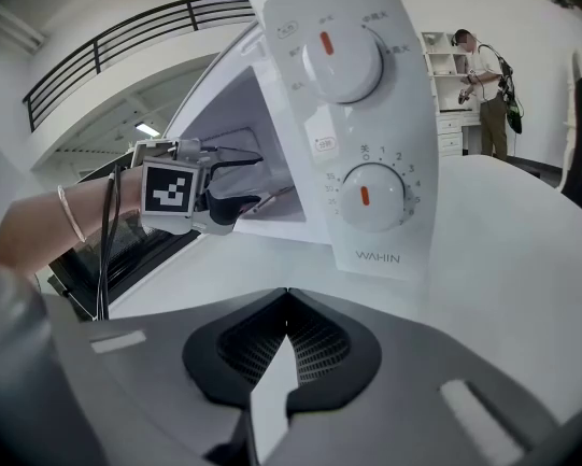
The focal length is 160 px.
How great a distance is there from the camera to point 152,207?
0.429ft

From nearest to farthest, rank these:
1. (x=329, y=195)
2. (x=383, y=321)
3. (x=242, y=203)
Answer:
1. (x=383, y=321)
2. (x=329, y=195)
3. (x=242, y=203)

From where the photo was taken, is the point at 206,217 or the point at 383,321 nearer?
the point at 383,321

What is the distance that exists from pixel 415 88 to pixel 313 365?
154 mm

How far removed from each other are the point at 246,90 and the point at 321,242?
8.17 inches

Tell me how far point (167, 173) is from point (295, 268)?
0.182 metres

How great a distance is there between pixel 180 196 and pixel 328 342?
0.558 ft

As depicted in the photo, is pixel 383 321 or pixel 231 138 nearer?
pixel 383 321

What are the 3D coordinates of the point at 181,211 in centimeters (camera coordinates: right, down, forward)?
(-11.2, -2.0, 14.7)

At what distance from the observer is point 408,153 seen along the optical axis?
6.6 cm

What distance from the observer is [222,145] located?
361mm

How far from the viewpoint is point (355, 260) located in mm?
137

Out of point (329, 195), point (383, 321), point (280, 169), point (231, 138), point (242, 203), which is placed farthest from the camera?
point (280, 169)

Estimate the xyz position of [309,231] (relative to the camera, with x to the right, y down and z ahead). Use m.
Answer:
(0.022, -0.001, 0.194)

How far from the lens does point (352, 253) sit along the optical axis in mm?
133

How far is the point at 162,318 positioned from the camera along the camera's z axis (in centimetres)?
6.4

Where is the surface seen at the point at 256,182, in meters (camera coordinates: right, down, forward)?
(-0.105, -0.151, 0.469)

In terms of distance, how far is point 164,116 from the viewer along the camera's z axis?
2.295 m

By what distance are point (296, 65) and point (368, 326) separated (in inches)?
5.50

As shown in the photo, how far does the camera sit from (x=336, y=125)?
0.250ft

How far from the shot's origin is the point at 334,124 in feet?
0.251

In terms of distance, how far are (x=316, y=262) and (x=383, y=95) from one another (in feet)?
0.612

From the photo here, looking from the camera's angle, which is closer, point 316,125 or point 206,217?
point 316,125
